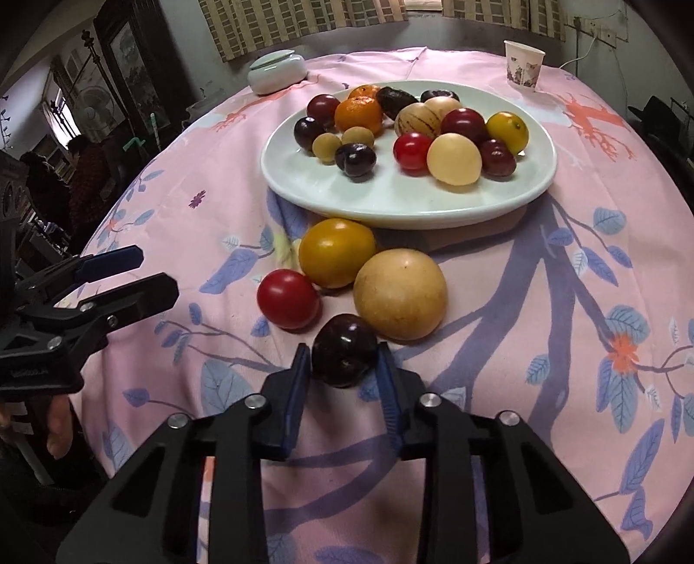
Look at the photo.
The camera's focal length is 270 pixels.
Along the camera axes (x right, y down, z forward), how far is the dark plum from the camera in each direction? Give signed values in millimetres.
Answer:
(1, 28, 110)
